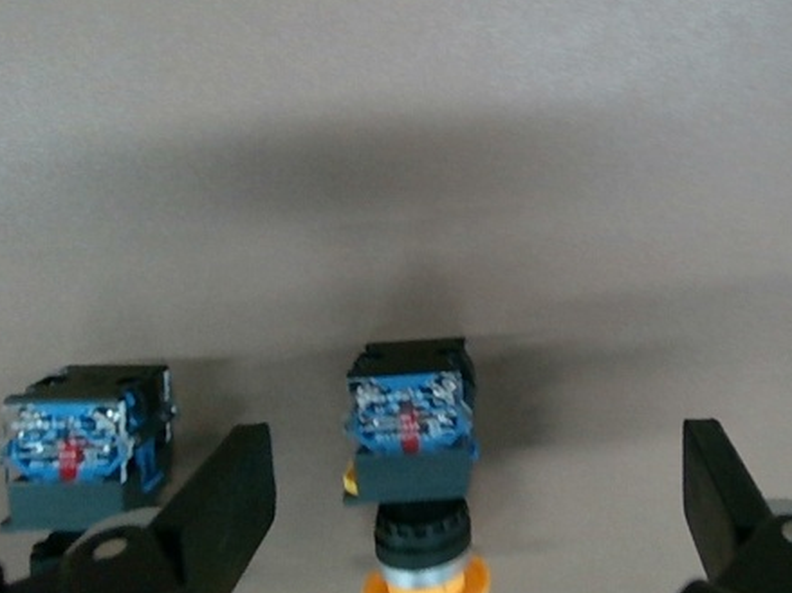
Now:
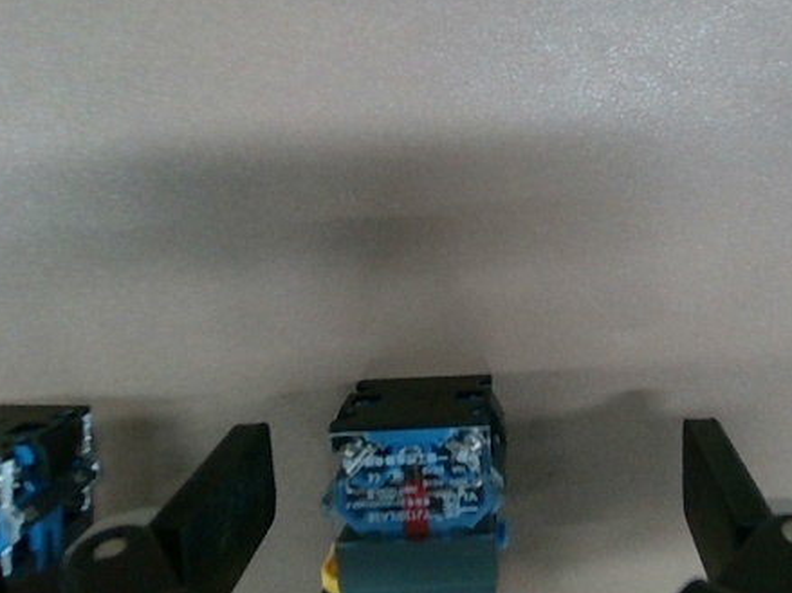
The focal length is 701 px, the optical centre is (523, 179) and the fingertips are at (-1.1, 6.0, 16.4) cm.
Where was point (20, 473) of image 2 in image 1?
[128, 411]
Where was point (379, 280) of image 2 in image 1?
[388, 250]
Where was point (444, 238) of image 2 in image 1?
[444, 212]
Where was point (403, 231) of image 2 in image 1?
[406, 209]
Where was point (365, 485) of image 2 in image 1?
[373, 415]
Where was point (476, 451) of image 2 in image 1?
[451, 390]
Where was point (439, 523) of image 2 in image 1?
[426, 441]
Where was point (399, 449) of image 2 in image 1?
[397, 390]
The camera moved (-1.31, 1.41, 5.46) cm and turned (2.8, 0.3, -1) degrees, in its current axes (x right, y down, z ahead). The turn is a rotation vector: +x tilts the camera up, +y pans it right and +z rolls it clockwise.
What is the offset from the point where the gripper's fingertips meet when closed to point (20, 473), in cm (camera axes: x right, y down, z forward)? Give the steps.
Same point in image 1: (128, 411)
Lens distortion: small
Without the rotation = (128, 411) rotated by (-2.8, -0.3, 1) degrees = (112, 443)
Shift in x = 112 - 20 = 92 px
Pixels from centre = 112 - 523 = -411 px
Depth = (focal length * move right - pixels from centre * move ahead) / shift = (701 * (-1.31) - (-411) * 5.46) / 92 = (-918.31 - (-2244.06)) / 92 = 1325.75 / 92 = 14.4 cm
Right of the camera: about -10.5 cm
Down from the camera: about 6.1 cm
Offset = (right, down, depth) - fingertips = (-10.5, 6.1, 14.4) - (-1.1, 6.0, 16.4) = (-9.4, 0.1, -2.0) cm
If I closed now, would that point be between the fingertips? no
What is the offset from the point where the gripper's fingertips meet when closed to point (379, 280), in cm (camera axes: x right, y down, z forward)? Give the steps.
Same point in image 1: (388, 250)
Lens distortion: small
Without the rotation = (388, 250) rotated by (-2.8, -0.3, 1) degrees = (382, 282)
Shift in x = 382 - 379 = 3 px, too small to triangulate
Depth: about 16.6 cm
Right of the camera = (x - centre x) * depth / focal length = (379 - 523) * 16.6 / 701 = -3.4 cm
Down from the camera = (y - centre y) * depth / focal length = (280 - 179) * 16.6 / 701 = 2.4 cm
Offset = (right, down, depth) - fingertips = (-3.4, 2.4, 16.6) - (-1.1, 6.0, 16.4) = (-2.3, -3.6, 0.2) cm
If I closed now, would that point be between the fingertips? no
